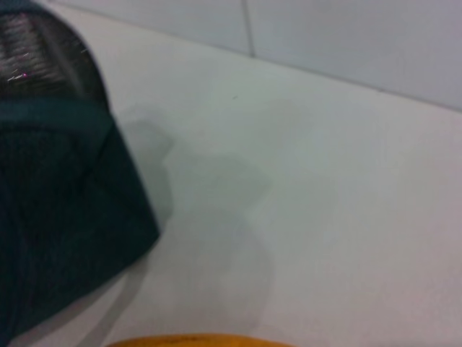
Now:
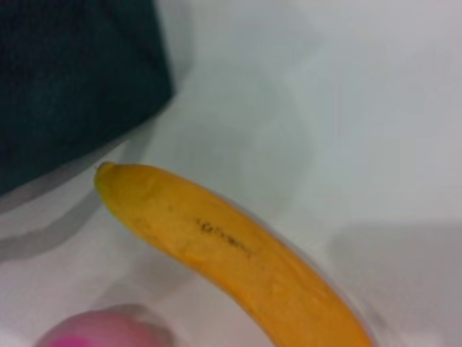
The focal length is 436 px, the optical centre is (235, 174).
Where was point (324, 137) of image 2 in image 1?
[300, 251]
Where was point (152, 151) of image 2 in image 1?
[162, 272]
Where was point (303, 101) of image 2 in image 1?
[281, 223]
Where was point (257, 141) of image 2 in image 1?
[247, 257]
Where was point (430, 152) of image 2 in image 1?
[385, 258]
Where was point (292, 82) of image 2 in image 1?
[272, 209]
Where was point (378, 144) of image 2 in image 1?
[343, 254]
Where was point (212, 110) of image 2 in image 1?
[209, 235]
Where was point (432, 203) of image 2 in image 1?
[390, 300]
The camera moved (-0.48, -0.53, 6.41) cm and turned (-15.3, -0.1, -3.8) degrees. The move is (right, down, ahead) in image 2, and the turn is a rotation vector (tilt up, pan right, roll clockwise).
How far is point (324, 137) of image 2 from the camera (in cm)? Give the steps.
Same point in image 1: (300, 251)
Lens distortion: small
Corrected for the turn = (300, 251) rotated by (15.3, 0.1, 3.8) degrees = (299, 138)
Parallax in x = 299 − 324 = -25 px
Pixels from centre = 299 − 235 = 64 px
Depth = (focal length × move right − pixels from centre × move ahead) / parallax = (436 × (-0.48) − 64 × 6.41) / (-25) = (-209.28 − 410.24) / (-25) = -619.52 / (-25) = 24.8 cm
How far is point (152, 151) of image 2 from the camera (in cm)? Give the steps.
Same point in image 1: (162, 272)
Lens distortion: small
Corrected for the turn = (162, 272) rotated by (15.3, 0.1, 3.8) degrees = (162, 149)
Parallax in x = 162 − 152 = 10 px
Pixels from centre = 162 − 235 = -73 px
Depth = (focal length × move right − pixels from centre × move ahead) / parallax = (436 × (-0.48) − (-73) × 6.41) / 10 = (-209.28 − (-467.93)) / 10 = 258.65 / 10 = 25.9 cm
